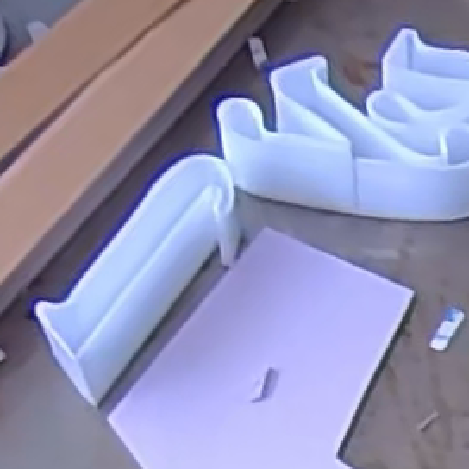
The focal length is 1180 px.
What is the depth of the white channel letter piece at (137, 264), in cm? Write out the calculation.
Edge pixels: (233, 182), (58, 364)
Real size ≈ 12.1 cm
Apparent size = √((233 - 58)² + (364 - 182)²) = 252 px
Distance = focal length · real size / apparent size = 1180 · 12.1 / 252 = 56.7 cm
